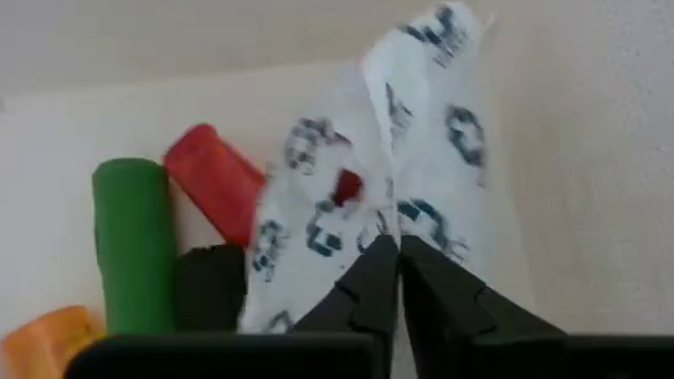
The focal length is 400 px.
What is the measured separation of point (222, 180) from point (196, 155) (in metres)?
0.021

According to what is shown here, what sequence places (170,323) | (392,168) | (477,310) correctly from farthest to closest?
(170,323) → (392,168) → (477,310)

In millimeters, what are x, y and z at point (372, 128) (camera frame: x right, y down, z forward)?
(11, -18, 119)

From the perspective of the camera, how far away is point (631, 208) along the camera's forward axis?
0.535 ft

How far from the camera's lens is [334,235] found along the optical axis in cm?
11.9

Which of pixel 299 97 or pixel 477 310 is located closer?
pixel 477 310

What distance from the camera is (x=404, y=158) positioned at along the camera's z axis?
0.381 ft

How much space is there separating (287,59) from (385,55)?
0.150m

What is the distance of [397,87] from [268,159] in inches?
5.53

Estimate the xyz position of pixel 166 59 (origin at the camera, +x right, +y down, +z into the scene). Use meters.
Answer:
(-0.105, -0.080, 0.250)

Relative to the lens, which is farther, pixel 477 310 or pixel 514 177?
pixel 514 177

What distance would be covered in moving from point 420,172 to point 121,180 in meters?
0.170

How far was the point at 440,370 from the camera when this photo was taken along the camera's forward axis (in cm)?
7.1

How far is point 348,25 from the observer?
24.1cm

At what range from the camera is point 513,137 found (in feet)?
0.762

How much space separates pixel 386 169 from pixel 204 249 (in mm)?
130

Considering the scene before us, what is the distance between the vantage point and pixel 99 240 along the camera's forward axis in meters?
0.211

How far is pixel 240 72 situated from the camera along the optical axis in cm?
26.1

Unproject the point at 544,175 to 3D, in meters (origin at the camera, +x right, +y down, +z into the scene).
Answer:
(0.112, -0.007, 0.211)

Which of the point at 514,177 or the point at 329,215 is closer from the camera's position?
the point at 329,215

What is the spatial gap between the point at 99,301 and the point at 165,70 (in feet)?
0.472

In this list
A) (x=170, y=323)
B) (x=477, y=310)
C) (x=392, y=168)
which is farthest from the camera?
(x=170, y=323)

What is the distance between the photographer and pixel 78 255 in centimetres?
24.2
